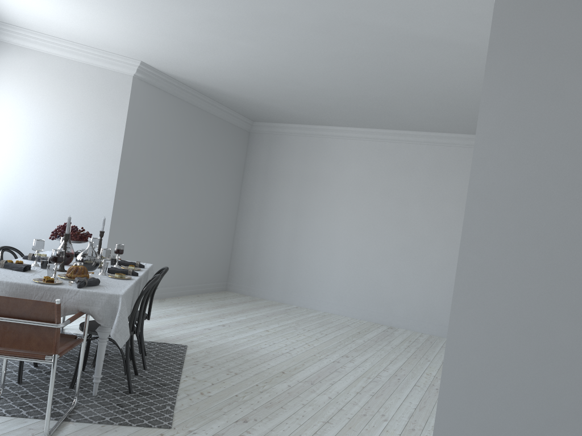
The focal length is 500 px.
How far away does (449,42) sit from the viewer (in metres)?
4.67

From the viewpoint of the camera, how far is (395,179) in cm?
877

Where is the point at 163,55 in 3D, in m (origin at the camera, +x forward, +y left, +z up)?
(6.37, 1.61, 2.05)

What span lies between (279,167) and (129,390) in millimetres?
6318

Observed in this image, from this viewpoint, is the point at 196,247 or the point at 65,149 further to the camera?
the point at 196,247

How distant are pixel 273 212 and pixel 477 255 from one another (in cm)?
772

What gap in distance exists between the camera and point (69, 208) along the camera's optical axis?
6.57 m

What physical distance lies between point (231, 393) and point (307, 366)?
4.36ft

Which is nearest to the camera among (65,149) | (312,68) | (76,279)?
(76,279)

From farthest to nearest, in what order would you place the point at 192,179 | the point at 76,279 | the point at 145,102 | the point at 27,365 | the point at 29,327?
the point at 192,179 > the point at 145,102 > the point at 27,365 > the point at 76,279 > the point at 29,327

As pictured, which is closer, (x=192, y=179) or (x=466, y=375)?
(x=466, y=375)

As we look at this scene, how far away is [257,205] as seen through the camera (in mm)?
9781

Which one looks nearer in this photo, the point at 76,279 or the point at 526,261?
the point at 526,261

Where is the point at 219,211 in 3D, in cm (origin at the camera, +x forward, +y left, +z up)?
(931, 133, 12)

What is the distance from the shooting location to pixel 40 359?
9.73 ft

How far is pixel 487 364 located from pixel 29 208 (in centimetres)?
601

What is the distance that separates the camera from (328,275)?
29.9 ft

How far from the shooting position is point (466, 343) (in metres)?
2.00

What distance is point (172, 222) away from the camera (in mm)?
8069

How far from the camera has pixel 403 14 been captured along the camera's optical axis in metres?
4.22

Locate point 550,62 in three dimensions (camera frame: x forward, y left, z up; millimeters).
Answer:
(1951, -1004, 602)

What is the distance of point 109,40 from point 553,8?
5376 millimetres

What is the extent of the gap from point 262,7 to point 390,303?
18.7 feet
